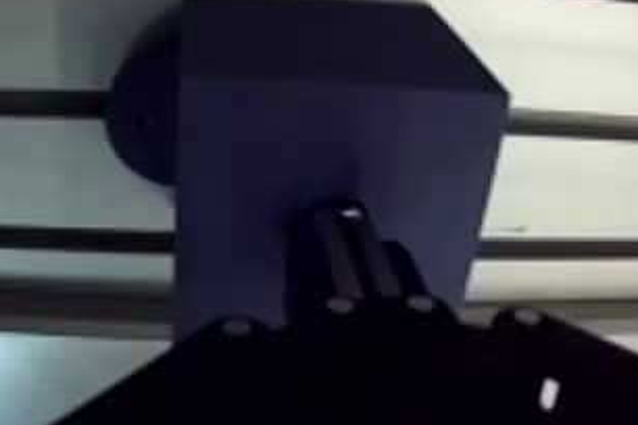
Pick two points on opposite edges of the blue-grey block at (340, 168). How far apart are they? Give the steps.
Actual size ≈ 7.3 cm
Edge pixels: (179, 165), (493, 172)
Size in the image = √((493 - 179)² + (172 - 165)²) = 314 px
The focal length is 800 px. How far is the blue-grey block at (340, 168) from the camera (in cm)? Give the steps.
Depth = focal length × actual size / size in the image = 800 × 7.3 / 314 = 18.6 cm
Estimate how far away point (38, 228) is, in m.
0.268
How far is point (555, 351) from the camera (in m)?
0.122
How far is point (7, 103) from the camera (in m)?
0.252
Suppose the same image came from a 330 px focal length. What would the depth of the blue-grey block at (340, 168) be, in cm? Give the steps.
Depth = focal length × actual size / size in the image = 330 × 7.3 / 314 = 7.7 cm
